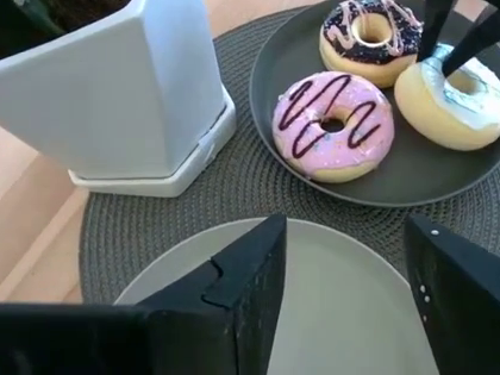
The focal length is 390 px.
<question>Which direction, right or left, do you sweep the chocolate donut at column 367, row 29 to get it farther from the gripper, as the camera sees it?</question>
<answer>Right</answer>
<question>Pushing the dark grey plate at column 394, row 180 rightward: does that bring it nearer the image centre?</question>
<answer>No</answer>
